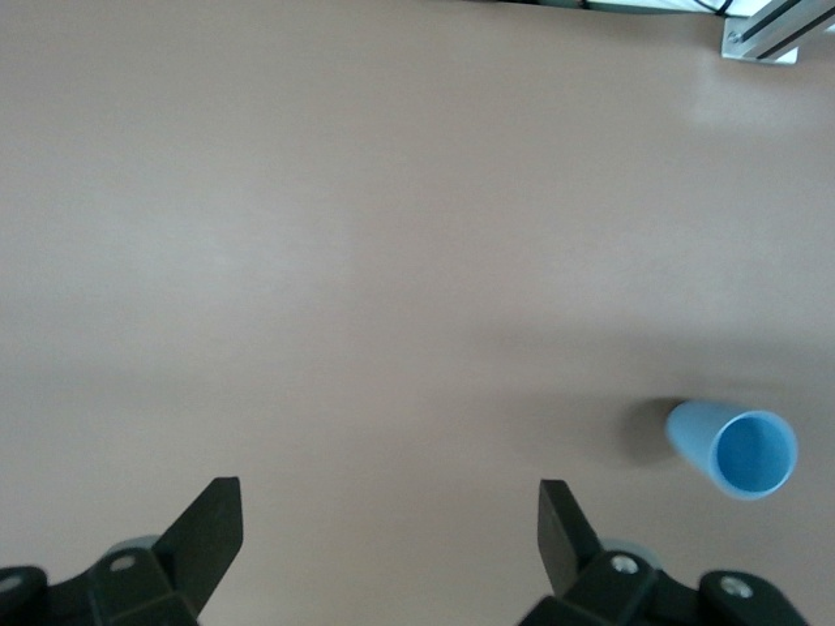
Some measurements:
open gripper how much for the blue cup near (740, 446), in cm? Digits only. -> 7.8
Say the depth of the blue cup near (740, 446). I need it in cm. Digits only. -> 51.4
